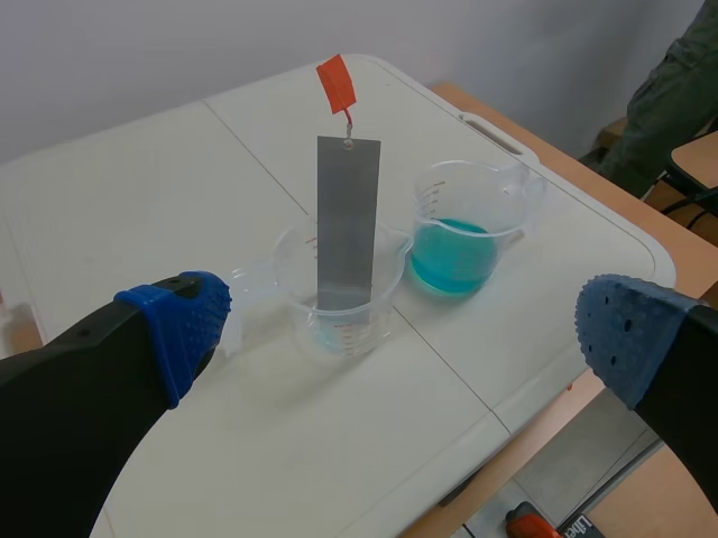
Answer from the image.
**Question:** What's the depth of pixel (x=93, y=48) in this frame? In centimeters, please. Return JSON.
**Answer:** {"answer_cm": 60.4}

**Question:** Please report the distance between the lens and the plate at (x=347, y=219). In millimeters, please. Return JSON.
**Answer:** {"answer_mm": 329}

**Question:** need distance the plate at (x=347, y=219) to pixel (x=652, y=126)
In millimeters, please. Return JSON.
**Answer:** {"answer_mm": 1208}

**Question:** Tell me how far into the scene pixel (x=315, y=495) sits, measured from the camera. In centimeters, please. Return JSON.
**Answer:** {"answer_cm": 28.9}

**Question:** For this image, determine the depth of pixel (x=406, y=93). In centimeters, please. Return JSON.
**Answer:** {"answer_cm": 61.8}

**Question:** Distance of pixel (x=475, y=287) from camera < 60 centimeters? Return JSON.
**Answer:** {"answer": true}

